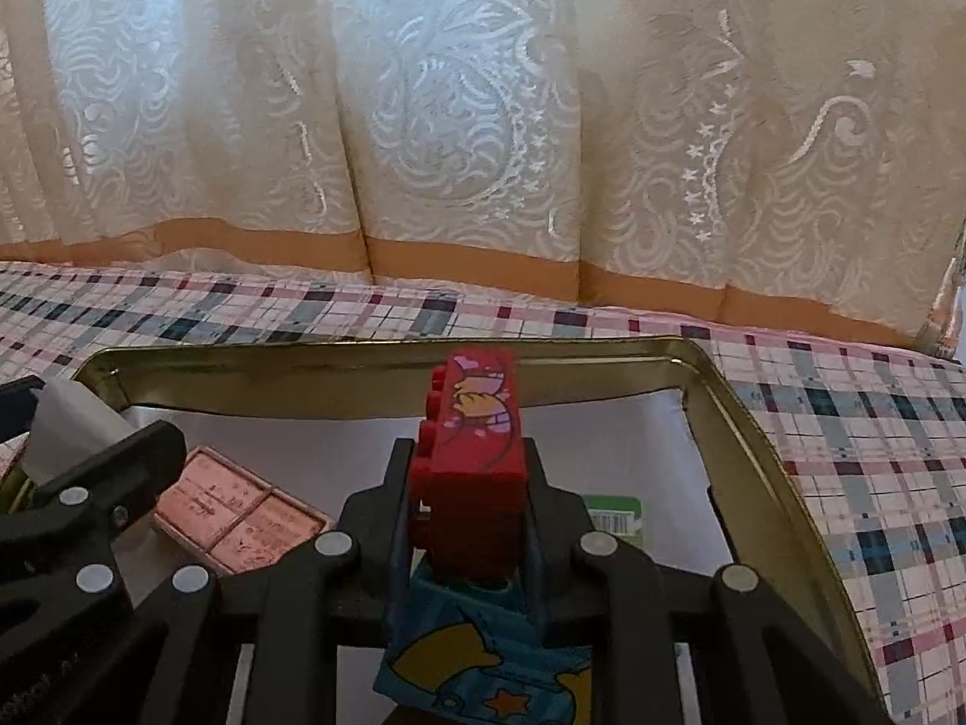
If the pink box @ (x=237, y=509) were nudged away from the picture's centre line, which way would it travel, right or left? Left.
If the image were rotated by four quarter turns, would the tray @ (x=748, y=441) sit on the right or left? Right.
If this photo were cut into a left photo and a right photo, which one, right or left, would the pink box @ (x=237, y=509) mostly fit into? Left.
